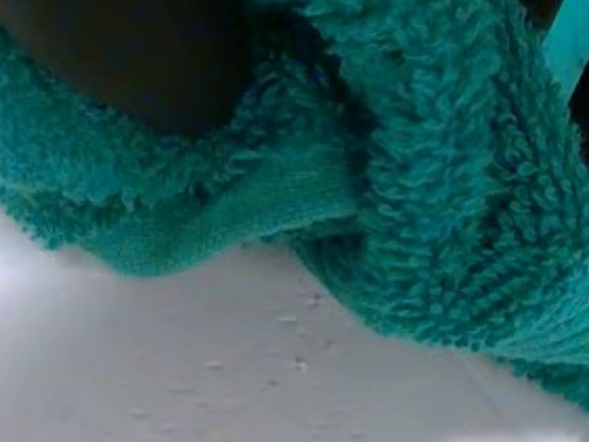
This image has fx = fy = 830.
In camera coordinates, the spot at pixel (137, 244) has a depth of 4.9 in.
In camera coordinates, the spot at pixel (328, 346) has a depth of 5.7 in.
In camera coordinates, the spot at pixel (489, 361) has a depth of 6.1 in.
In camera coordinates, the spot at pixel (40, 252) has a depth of 5.3 in.
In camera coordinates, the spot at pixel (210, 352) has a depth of 5.4 in.
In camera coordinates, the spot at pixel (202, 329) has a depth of 5.5 in.
